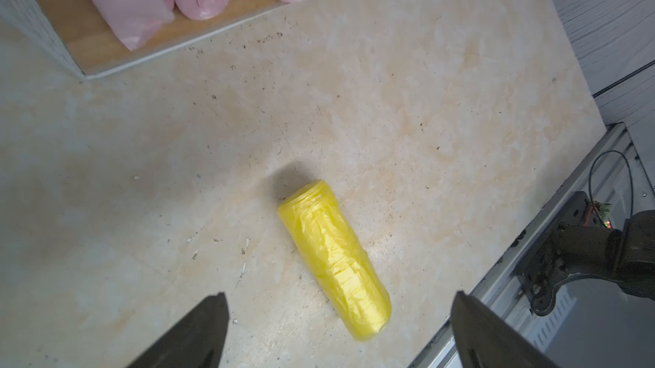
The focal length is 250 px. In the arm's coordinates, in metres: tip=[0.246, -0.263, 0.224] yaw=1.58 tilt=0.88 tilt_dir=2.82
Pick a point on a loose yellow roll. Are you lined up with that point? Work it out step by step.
Loose yellow roll: at (332, 257)
Spot straight below the gripper: (265, 275)
Gap right in the image: about 0.056 m
Gap up in the image: about 0.017 m
Image right, in the arm's axes = (cos(yaw), sin(yaw)) = (cos(1.58), sin(1.58)) = (-0.009, 1.000)
Image up, in the arm's axes = (-sin(yaw), cos(yaw)) = (-1.000, -0.009)
Move = gap right * image right + gap up * image up = 0.056 * (-0.009, 1.000) + 0.017 * (-1.000, -0.009) = (-0.018, 0.056) m
New position = tip + move = (0.246, -0.263) + (-0.018, 0.056) = (0.228, -0.207) m
Distance to move = sqrt((-0.018)^2 + 0.056^2) = 0.059 m
Lined up (within 0.02 m)? 0.059 >= 0.02, so no
